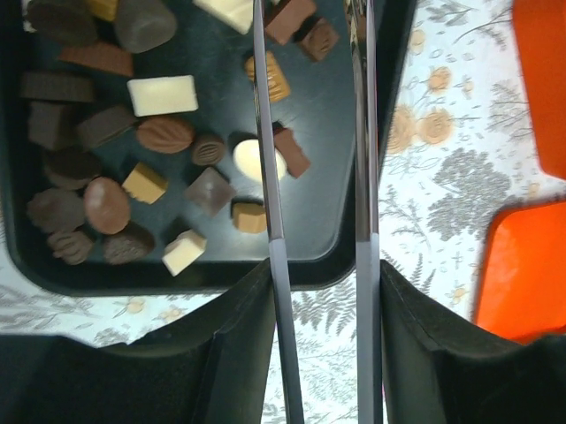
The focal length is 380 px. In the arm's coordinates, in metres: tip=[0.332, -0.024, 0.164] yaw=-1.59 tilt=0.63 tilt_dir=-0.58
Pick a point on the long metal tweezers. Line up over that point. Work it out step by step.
Long metal tweezers: pixel (277, 246)
Spot straight below the gripper: (259, 181)
Gap right in the image ~ -0.022 m (as if seen from straight overhead; perspective puts the point's pixel right of the landing spot)
Gap up in the image ~ 0.017 m (as if seen from straight overhead; perspective puts the point's pixel below the landing spot)
Image right, in the arm's axes = (cos(yaw), sin(yaw)) = (cos(-1.59), sin(-1.59)) = (-0.019, -1.000)
Image up, in the arm's axes = (-sin(yaw), cos(yaw)) = (1.000, -0.019)
Move = gap right * image right + gap up * image up = -0.022 * (-0.019, -1.000) + 0.017 * (1.000, -0.019) = (0.017, 0.022) m
New position = tip + move = (0.332, -0.024) + (0.017, 0.022) = (0.349, -0.002) m
Distance to move = sqrt(0.017**2 + 0.022**2) = 0.028 m
Lined up before moving (within 0.02 m)? 0.028 >= 0.02, so no
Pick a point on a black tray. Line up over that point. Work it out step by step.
Black tray: pixel (207, 52)
Spot straight below the gripper: (259, 181)
Gap right in the image ~ -0.026 m
Gap up in the image ~ 0.085 m
Image right, in the arm's axes = (cos(yaw), sin(yaw)) = (cos(-1.59), sin(-1.59)) = (-0.019, -1.000)
Image up, in the arm's axes = (-sin(yaw), cos(yaw)) = (1.000, -0.019)
Move = gap right * image right + gap up * image up = -0.026 * (-0.019, -1.000) + 0.085 * (1.000, -0.019) = (0.085, 0.024) m
New position = tip + move = (0.332, -0.024) + (0.085, 0.024) = (0.417, 0.000) m
Distance to move = sqrt(0.085**2 + 0.024**2) = 0.088 m
Lined up before moving (within 0.02 m)? 0.088 >= 0.02, so no
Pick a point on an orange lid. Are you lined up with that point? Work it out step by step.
Orange lid: pixel (550, 242)
Spot straight below the gripper: (259, 181)
Gap right in the image ~ 0.319 m
Gap up in the image ~ -0.102 m
Image right, in the arm's axes = (cos(yaw), sin(yaw)) = (cos(-1.59), sin(-1.59)) = (-0.019, -1.000)
Image up, in the arm's axes = (-sin(yaw), cos(yaw)) = (1.000, -0.019)
Move = gap right * image right + gap up * image up = 0.319 * (-0.019, -1.000) + (-0.102) * (1.000, -0.019) = (-0.108, -0.317) m
New position = tip + move = (0.332, -0.024) + (-0.108, -0.317) = (0.224, -0.341) m
Distance to move = sqrt((-0.108)**2 + (-0.317)**2) = 0.335 m
Lined up (within 0.02 m)? 0.335 >= 0.02, so no
